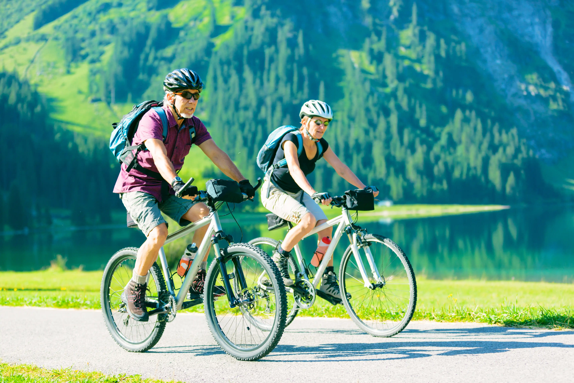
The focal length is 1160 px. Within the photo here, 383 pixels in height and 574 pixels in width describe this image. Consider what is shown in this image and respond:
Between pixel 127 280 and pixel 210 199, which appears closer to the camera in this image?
pixel 210 199

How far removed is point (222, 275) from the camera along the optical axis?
9219mm

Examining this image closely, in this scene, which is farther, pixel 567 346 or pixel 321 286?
pixel 321 286

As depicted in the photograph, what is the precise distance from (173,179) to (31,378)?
1.82m

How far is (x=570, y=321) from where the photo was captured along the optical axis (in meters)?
11.0

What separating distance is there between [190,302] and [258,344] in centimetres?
83

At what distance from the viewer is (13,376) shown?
8.66 m

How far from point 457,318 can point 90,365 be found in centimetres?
453

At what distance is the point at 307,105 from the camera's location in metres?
11.6

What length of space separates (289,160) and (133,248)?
185cm

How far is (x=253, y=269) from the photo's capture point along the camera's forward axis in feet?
31.3

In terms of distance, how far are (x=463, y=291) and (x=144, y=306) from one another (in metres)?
34.3

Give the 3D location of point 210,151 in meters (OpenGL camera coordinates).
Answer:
(-0.69, 0.35, -10.37)

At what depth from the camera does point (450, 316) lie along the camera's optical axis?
41.2 ft

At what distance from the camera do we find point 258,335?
9.73 m

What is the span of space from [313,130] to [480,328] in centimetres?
257

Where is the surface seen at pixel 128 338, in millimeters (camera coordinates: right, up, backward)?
(-1490, -1386, -10914)

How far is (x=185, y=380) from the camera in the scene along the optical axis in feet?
27.6

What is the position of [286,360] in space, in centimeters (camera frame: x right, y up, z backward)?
(-1, -136, -937)

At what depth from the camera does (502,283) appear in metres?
58.1
